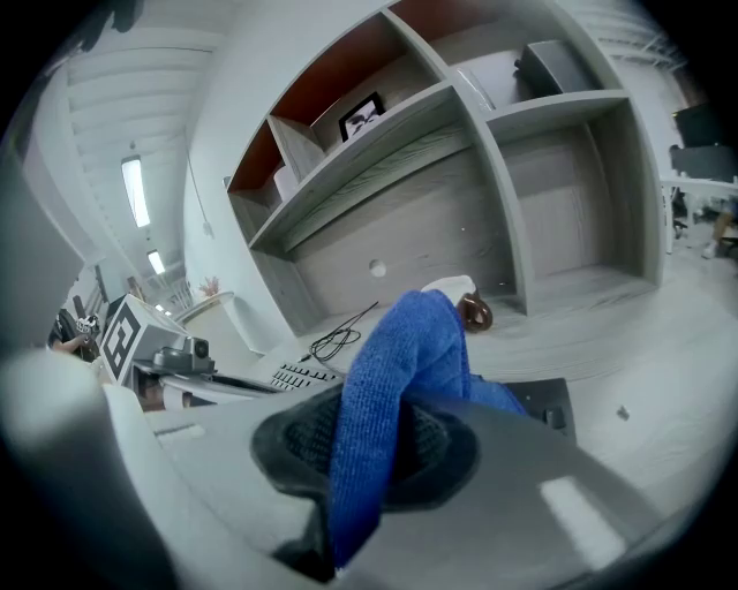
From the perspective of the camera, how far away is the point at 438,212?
0.33 m

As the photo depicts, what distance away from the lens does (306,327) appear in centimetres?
59.5

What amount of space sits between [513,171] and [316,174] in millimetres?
361

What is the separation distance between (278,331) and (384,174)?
3.734 ft

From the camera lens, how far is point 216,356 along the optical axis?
0.86 m

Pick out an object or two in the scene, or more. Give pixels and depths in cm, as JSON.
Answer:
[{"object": "cloth", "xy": [404, 345], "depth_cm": 8.3}]

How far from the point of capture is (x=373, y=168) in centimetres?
32.6

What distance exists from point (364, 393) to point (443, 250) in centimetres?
36.0

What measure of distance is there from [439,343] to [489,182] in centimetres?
30.1

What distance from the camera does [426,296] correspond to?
0.10 m

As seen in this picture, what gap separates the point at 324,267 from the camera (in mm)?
547

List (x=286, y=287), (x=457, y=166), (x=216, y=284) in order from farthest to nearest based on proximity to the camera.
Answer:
(x=216, y=284), (x=286, y=287), (x=457, y=166)

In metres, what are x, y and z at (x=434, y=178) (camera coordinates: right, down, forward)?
(0.126, -0.232, 0.300)

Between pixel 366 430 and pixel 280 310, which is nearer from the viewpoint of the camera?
pixel 366 430

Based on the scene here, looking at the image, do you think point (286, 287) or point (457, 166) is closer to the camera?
point (457, 166)

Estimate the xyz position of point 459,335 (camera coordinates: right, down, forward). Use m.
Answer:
(0.056, 0.027, 0.102)

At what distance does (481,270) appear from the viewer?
334 mm

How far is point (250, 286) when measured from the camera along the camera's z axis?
1035 millimetres
